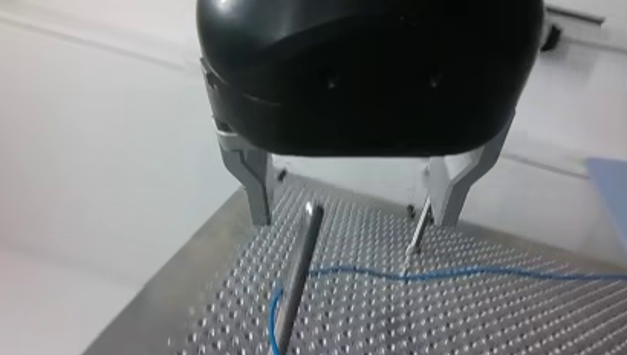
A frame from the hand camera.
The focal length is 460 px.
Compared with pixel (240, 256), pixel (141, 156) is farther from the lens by 831 millimeters.
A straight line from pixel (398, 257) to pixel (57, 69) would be 1137 millimeters long.
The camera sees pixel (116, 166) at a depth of 1339 millimeters.
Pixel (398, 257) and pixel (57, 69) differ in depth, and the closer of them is pixel (398, 257).
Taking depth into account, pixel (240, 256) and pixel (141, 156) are 936 millimeters apart.
